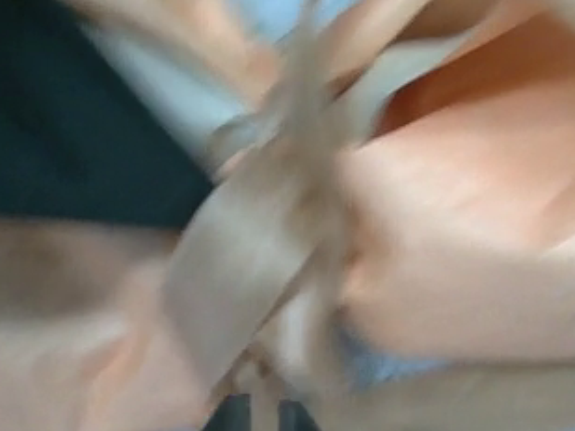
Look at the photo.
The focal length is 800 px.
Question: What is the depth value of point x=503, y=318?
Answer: Depth: 172 millimeters.

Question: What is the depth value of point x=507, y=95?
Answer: Depth: 170 millimeters.

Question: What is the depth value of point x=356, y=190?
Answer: Depth: 176 millimeters.

